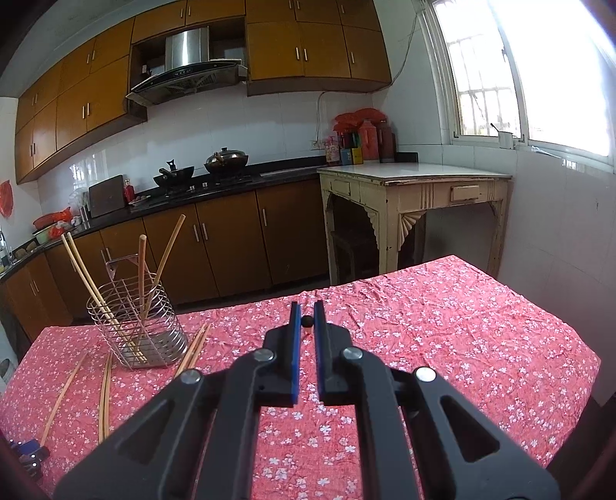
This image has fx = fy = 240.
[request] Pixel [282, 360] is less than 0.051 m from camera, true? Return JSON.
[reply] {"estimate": false}
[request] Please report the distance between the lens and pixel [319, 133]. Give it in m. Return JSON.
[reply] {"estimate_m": 1.81}
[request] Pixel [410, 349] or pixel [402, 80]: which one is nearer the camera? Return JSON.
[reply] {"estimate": "pixel [410, 349]"}
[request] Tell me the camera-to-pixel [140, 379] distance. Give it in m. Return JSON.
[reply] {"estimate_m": 0.26}
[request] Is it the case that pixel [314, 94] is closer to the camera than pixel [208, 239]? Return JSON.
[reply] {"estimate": false}
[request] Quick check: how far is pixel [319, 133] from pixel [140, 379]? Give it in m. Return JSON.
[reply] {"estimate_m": 1.99}
